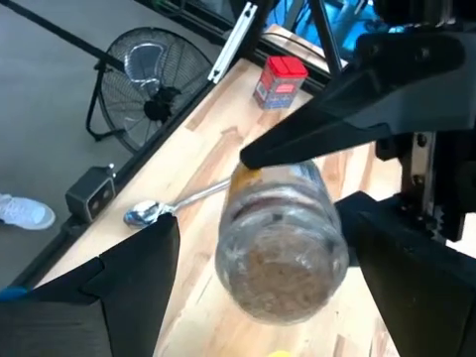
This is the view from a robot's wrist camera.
**How far is the spoon from where the fingertips are?
a: 14.5 centimeters
b: 30.5 centimeters**
b

